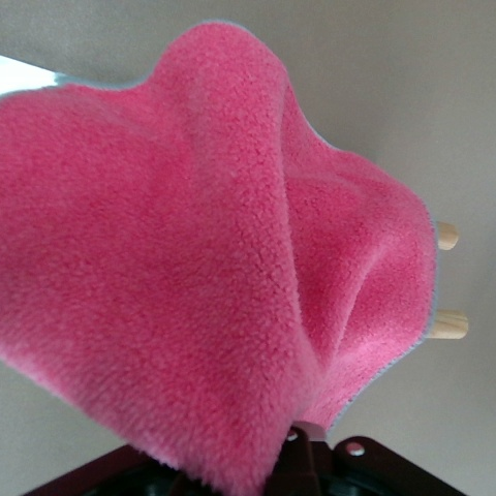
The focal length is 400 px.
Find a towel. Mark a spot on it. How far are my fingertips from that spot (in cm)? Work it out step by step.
Where the fingertips would meet: at (267, 403), depth ≈ 16.4 cm
Towel: at (203, 273), depth ≈ 10.5 cm
Ahead = object depth - fingertip depth = 10.5 - 16.4 = -5.9 cm
Right of the fingertips ≈ -1.3 cm
Down from the fingertips ≈ -5.7 cm
Straight-line distance = sqrt(ahead^2 + right^2 + down^2) = sqrt((-5.9)^2 + (-1.3)^2 + (-5.7)^2) = 8.3 cm
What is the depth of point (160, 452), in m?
0.084
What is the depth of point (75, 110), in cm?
12.2
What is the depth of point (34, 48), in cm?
19.3
